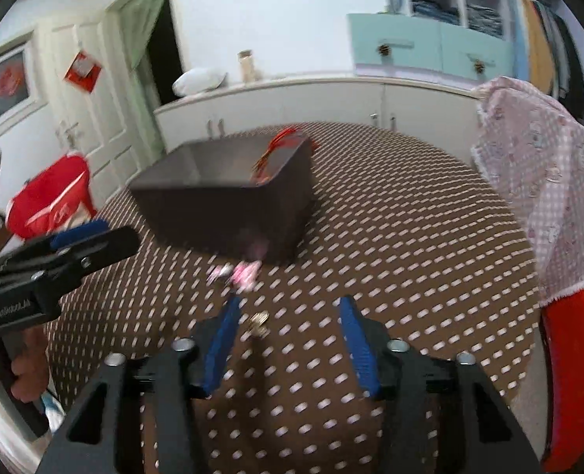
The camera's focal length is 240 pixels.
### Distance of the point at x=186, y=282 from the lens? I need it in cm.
About 16.9 cm from the camera.

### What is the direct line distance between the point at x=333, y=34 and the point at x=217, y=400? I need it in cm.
That's roughly 146.8 cm.

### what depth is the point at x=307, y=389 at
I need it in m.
I'd estimate 0.105 m.

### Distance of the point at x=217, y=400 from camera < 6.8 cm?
no

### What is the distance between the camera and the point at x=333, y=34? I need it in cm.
It's 94.4 cm away.

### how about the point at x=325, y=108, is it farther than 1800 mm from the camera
no

